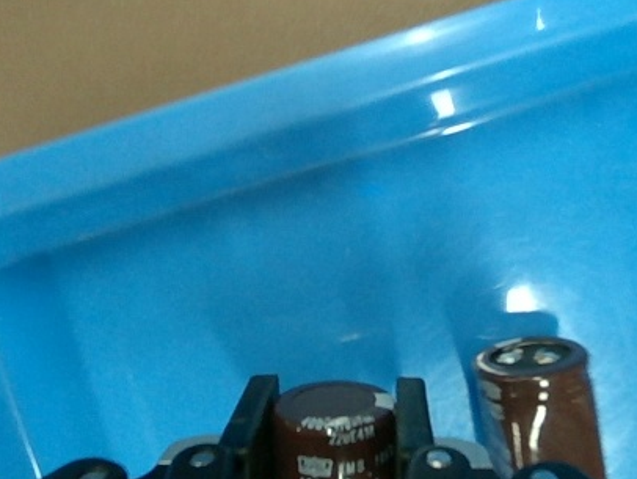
distance from the point at [526, 11] to the tray floor located at [338, 230]: 3.0 inches
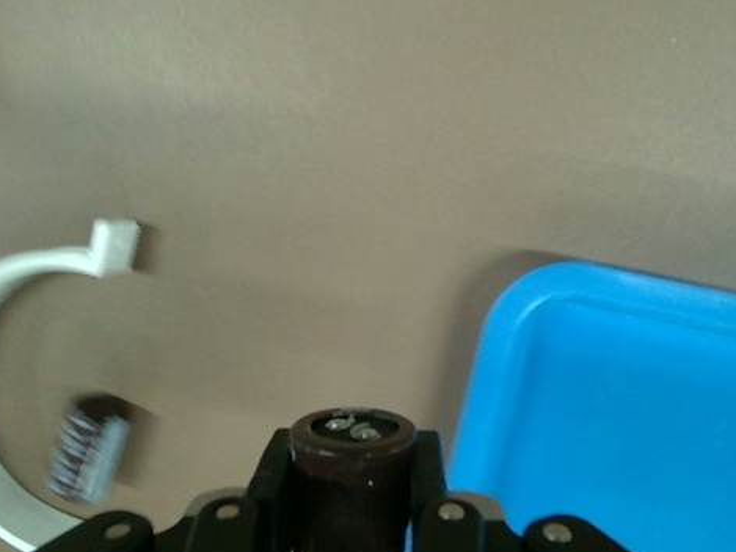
distance from the point at [316, 55] to the dark capacitor located at [352, 493]: 8.2 inches
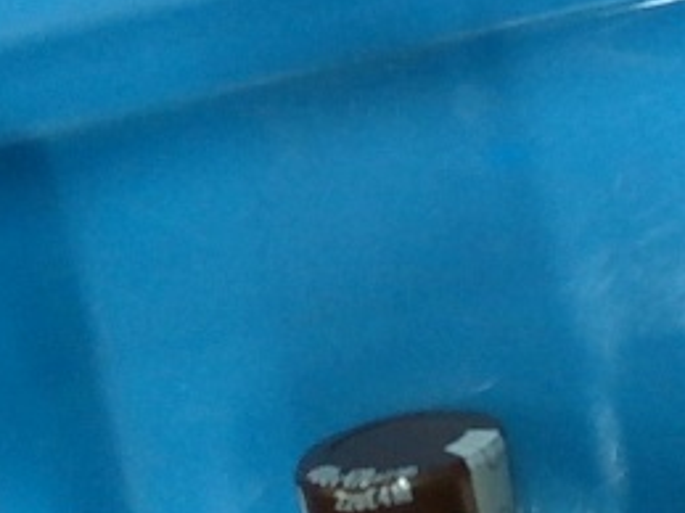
distance from the point at [667, 249] to the point at [480, 353]: 1.3 inches
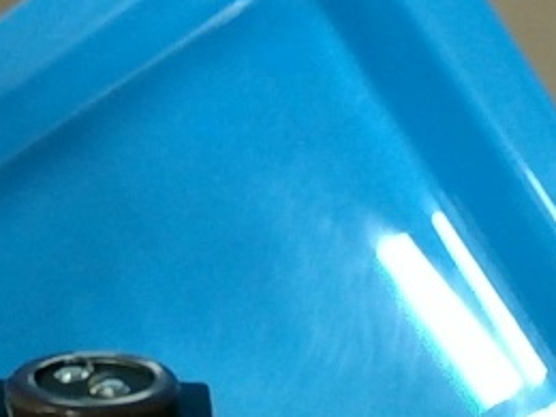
distance from the point at [50, 345] to the point at [407, 229]: 3.6 inches
